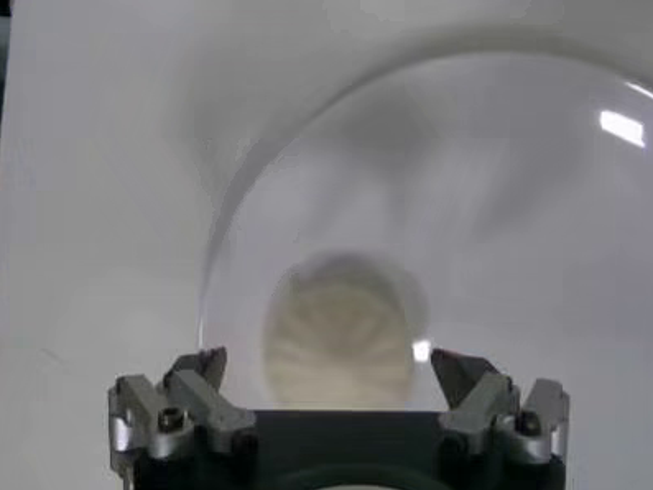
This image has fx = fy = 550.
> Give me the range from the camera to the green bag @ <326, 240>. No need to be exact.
green bag not found
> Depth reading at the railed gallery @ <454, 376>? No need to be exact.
railed gallery not found
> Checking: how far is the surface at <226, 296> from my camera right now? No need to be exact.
28 centimeters
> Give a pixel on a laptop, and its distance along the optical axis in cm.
no laptop in this image
